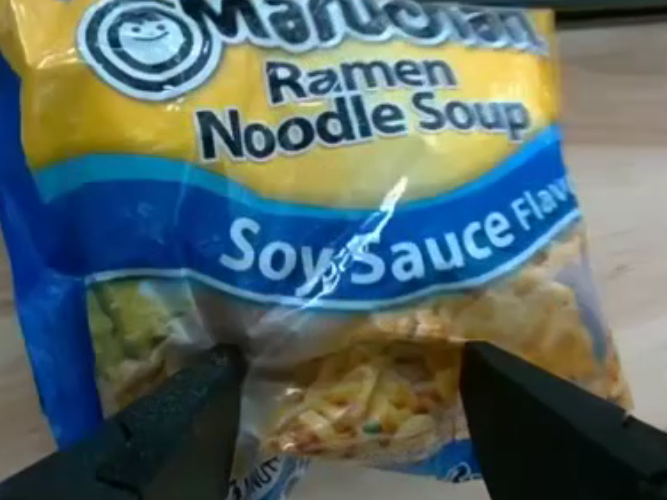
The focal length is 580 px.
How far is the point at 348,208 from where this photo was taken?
0.10 meters

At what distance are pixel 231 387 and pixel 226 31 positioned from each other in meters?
0.06

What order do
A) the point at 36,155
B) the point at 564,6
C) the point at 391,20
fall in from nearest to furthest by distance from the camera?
1. the point at 36,155
2. the point at 391,20
3. the point at 564,6

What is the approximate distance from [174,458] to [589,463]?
0.161 ft

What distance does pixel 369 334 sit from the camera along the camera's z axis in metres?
0.10

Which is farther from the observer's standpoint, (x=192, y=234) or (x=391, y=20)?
(x=391, y=20)

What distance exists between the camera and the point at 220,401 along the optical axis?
85mm

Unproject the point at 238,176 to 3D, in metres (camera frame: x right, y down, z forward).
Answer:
(-0.016, -0.012, 0.094)

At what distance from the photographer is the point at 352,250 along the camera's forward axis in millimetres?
96

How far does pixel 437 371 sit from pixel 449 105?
0.160 feet

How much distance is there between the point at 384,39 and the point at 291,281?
50 mm

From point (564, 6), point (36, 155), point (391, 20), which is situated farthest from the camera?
point (564, 6)

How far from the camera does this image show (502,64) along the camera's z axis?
11.8 cm

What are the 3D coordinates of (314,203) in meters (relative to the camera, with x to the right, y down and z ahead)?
(-0.003, -0.008, 0.096)

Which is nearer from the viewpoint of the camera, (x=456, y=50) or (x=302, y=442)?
(x=302, y=442)

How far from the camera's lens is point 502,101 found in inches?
4.49

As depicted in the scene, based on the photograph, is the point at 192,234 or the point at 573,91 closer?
the point at 192,234

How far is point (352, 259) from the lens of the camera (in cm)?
9.6

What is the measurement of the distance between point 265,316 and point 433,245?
32 millimetres

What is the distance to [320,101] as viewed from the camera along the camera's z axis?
100mm

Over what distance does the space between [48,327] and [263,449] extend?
0.04 m

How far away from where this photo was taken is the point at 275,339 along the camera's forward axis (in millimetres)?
93

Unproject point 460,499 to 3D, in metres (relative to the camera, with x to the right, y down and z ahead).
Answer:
(0.033, 0.065, 0.149)
